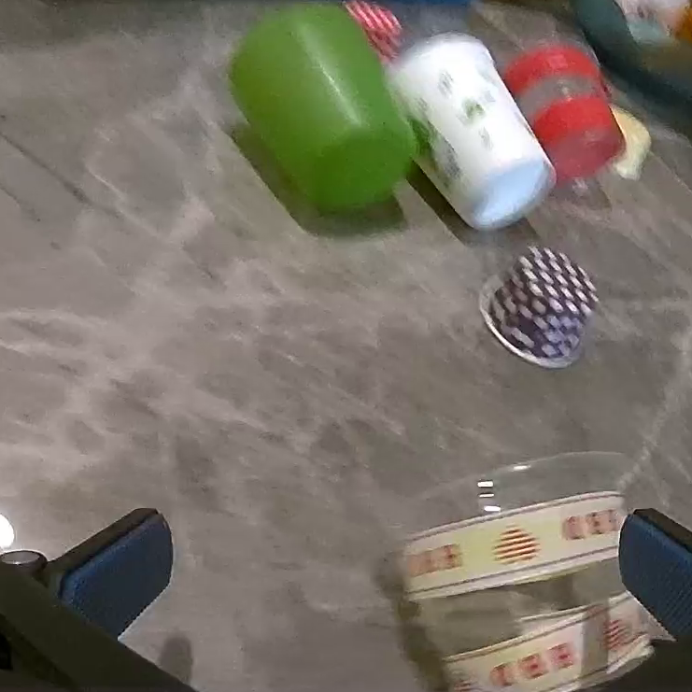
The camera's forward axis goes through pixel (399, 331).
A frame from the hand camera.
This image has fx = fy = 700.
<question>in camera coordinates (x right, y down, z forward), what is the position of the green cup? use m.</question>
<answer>(-0.034, -0.111, 0.282)</answer>
